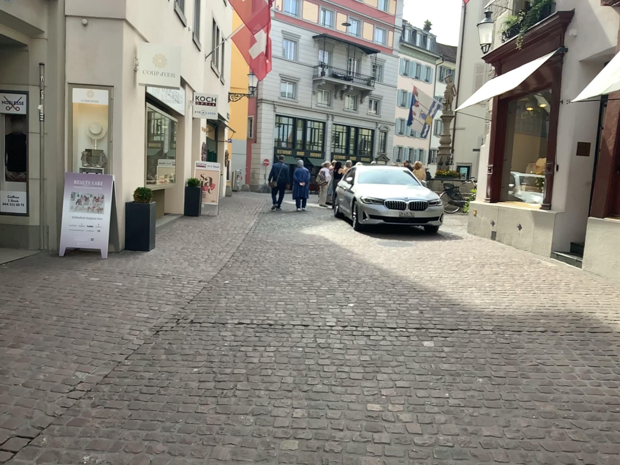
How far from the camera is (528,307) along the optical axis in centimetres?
499

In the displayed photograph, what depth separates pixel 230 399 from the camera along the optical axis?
3.02 m

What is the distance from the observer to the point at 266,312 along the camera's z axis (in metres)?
4.76

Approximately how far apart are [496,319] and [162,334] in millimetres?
2848

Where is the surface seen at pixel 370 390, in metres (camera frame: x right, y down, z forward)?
(0.40, 0.95, 3.14)

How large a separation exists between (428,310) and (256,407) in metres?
2.41

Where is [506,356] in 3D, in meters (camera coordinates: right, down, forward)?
(1.42, 0.87, 3.68)

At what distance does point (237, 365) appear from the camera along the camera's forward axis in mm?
3516

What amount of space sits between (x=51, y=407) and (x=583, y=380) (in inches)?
127

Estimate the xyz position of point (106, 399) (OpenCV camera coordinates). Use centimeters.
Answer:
(-115, 97, 301)

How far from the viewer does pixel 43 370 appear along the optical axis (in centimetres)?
337

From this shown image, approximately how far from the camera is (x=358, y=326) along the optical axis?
4.34 m

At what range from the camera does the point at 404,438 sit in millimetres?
2600

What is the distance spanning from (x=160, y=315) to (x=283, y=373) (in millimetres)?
1702

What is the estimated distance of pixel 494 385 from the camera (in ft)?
10.5

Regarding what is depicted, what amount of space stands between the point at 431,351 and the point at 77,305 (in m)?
3.19

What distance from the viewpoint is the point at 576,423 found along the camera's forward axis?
2754 mm
